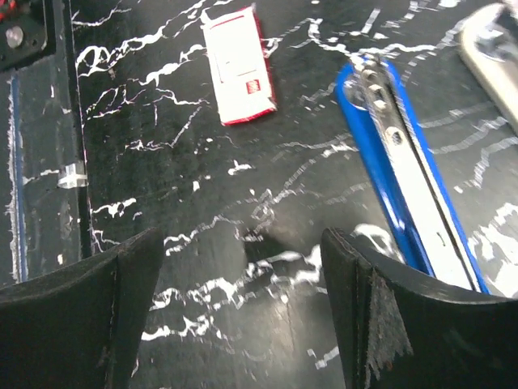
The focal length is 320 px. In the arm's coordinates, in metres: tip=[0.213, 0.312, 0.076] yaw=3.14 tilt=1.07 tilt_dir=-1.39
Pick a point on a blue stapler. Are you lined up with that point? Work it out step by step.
Blue stapler: pixel (373, 99)
Where the gripper would land if lowered vertically: (274, 237)
Offset right in the picture ≈ 0.063 m
Offset up in the picture ≈ 0.072 m
Picture right, in the arm's axes = (cos(yaw), sin(yaw)) = (cos(3.14), sin(3.14)) = (-1.000, 0.002)
Picture up, in the arm's axes = (-sin(yaw), cos(yaw)) = (-0.002, -1.000)
Move = offset right · picture right + offset up · picture up = 0.063 · (-1.000, 0.002) + 0.072 · (-0.002, -1.000) = (-0.063, -0.072) m
New position = tip + move = (0.213, 0.312) + (-0.063, -0.072) = (0.150, 0.240) m
Length of the move = √((-0.063)² + (-0.072)²) = 0.096 m
Lined up (within 0.02 m)? 0.096 ≥ 0.02, so no
